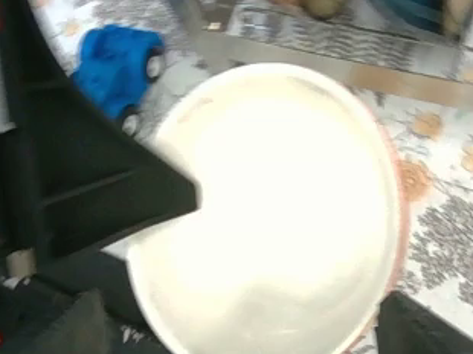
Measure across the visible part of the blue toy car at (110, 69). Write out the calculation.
Real span: about 5.5 cm
Edge pixels: (79, 57), (148, 85)
Span in the image = sqrt((148 - 79)^2 + (85 - 57)^2) = 74 px
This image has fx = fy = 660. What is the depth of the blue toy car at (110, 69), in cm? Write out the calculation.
Distance from the camera = focal length * real span / span in the image = 660 * 5.5 / 74 = 49.1 cm
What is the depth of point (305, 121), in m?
0.26
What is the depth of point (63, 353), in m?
0.11
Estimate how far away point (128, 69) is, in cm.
46.1
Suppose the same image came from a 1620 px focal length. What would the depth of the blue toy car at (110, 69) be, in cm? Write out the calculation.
Distance from the camera = focal length * real span / span in the image = 1620 * 5.5 / 74 = 120.4 cm
